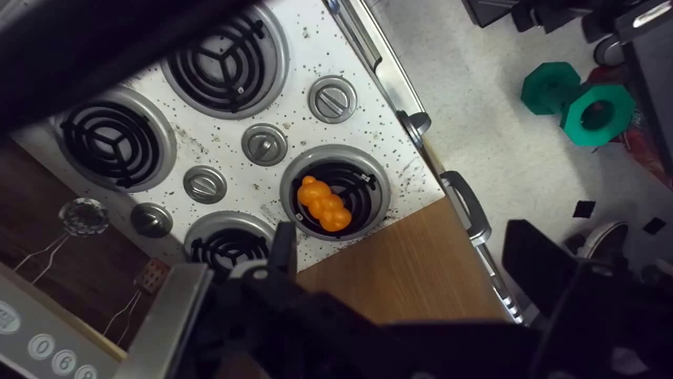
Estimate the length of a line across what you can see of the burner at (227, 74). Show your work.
Actual span ≈ 13.0 cm
Edge pixels: (185, 101), (285, 40)
Span in the image = sqrt((285 - 185)^2 + (101 - 40)^2) = 117 px
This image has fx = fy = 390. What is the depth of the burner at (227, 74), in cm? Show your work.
Distance = focal length * actual span / span in the image = 390 * 13.0 / 117 = 43.3 cm
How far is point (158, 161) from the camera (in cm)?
45.8
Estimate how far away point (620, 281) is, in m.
0.113
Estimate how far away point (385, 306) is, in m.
0.402
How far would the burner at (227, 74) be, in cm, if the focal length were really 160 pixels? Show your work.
Distance = focal length * actual span / span in the image = 160 * 13.0 / 117 = 17.8 cm
